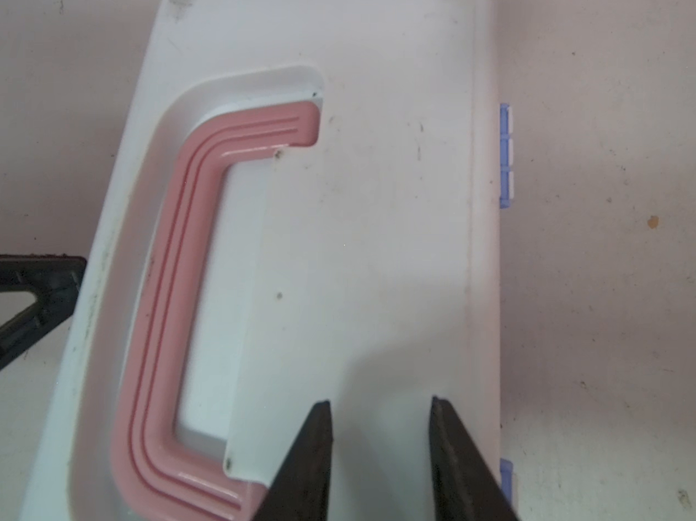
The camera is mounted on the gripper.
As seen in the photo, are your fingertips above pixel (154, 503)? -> yes
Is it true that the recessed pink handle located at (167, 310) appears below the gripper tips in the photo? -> no
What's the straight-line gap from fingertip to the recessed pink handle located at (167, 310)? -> about 74 mm
